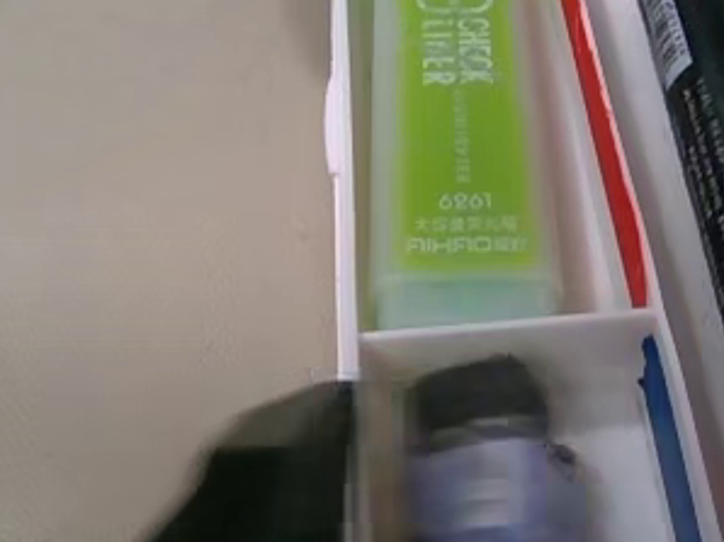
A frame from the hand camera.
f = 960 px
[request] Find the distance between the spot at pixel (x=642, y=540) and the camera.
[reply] 0.119 m or so.
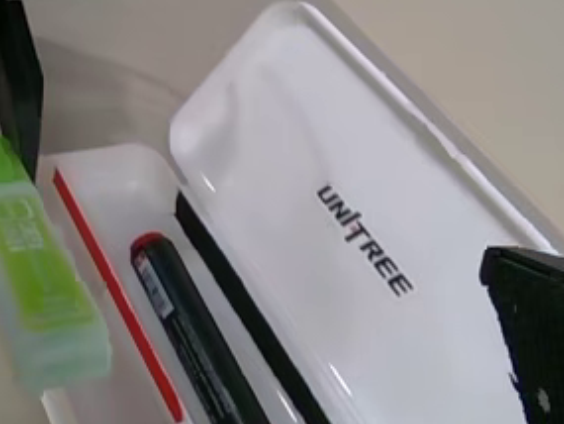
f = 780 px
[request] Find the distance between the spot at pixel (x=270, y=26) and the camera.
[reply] 0.334 m or so.
